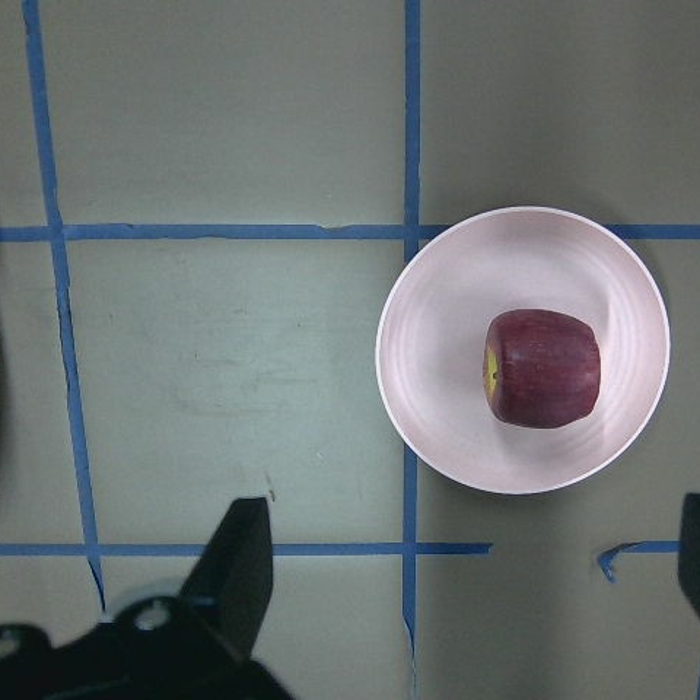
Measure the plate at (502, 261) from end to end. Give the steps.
True span: about 19.5 cm
Endpoints: (376, 350), (668, 350)
Span in the image = 668 - 376 = 292 px
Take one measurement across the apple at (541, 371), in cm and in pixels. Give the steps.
True span: about 7.3 cm
Endpoints: (541, 309), (541, 428)
Span in the image = 428 - 309 = 119 px
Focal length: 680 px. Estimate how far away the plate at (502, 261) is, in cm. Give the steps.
Distance from the camera = focal length * true span / span in the image = 680 * 19.5 / 292 = 45.4 cm
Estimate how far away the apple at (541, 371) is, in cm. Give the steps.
Distance from the camera = focal length * true span / span in the image = 680 * 7.3 / 119 = 41.7 cm
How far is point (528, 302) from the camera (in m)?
0.471
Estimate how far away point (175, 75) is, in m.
0.436
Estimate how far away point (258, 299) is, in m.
0.471
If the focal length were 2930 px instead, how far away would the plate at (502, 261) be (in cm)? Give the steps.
Distance from the camera = focal length * true span / span in the image = 2930 * 19.5 / 292 = 195.7 cm
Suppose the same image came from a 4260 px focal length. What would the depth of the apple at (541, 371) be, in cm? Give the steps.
Distance from the camera = focal length * true span / span in the image = 4260 * 7.3 / 119 = 261.3 cm
